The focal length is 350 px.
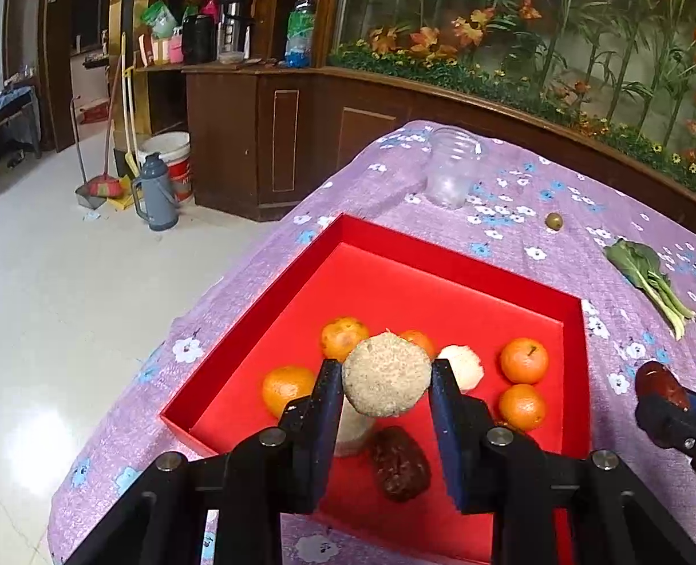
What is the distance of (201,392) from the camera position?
0.19 meters

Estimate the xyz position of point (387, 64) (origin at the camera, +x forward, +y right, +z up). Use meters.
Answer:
(1.185, 0.136, 0.854)

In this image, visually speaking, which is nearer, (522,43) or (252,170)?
(522,43)

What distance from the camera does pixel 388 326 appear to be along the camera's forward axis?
10.42 inches

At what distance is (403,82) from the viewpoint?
116.3 cm

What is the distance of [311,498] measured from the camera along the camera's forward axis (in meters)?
0.07

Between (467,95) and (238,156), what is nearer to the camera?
(467,95)

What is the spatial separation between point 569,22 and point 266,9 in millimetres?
1219

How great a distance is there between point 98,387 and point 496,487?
127.6 centimetres

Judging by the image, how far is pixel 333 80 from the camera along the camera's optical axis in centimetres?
125.2

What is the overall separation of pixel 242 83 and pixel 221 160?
397mm

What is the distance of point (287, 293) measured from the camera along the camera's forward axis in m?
0.26

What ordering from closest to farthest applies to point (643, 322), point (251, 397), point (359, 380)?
point (359, 380) → point (251, 397) → point (643, 322)

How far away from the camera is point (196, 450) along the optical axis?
0.17 meters

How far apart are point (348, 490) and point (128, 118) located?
2121 mm

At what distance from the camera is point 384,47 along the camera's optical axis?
3.806 ft

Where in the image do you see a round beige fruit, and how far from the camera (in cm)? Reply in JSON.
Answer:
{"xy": [386, 373], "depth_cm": 11.1}

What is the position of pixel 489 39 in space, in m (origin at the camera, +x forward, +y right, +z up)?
(1.002, 0.499, 0.910)
